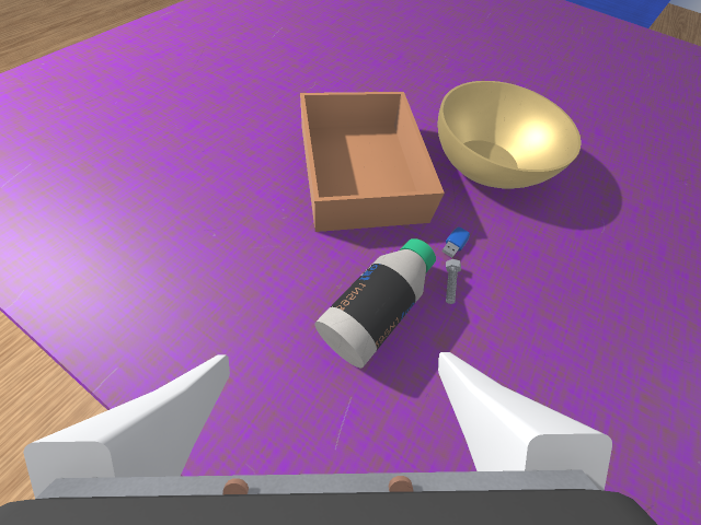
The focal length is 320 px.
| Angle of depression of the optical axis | 59° |
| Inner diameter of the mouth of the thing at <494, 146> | 0.141 metres |
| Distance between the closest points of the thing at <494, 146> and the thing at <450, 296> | 0.092 metres |
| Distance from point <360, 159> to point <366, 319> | 0.214 metres |
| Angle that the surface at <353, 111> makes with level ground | 90° |
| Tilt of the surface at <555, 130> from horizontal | 73° |
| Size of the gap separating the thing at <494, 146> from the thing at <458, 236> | 0.055 metres |
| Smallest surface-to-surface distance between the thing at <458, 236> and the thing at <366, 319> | 0.031 metres |
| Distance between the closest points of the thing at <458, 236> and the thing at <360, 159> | 0.024 metres |
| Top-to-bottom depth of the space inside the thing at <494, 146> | 0.054 metres |
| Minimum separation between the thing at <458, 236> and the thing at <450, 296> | 0.008 metres |
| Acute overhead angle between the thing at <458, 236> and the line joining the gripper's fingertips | 52° |
